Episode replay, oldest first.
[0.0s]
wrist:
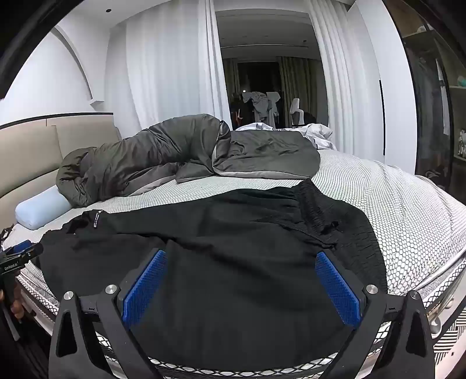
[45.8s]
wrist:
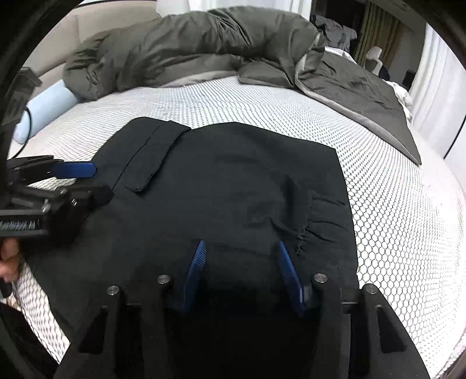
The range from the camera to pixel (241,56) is 509 mm.
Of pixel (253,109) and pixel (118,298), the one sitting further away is pixel (253,109).
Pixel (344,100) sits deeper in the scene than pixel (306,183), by 239 mm.
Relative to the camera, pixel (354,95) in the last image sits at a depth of 422 mm.
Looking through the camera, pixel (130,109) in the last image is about 314 mm away.
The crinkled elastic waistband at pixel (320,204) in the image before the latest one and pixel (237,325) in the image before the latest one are 288 mm apart.
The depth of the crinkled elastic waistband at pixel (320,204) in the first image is 345 mm.
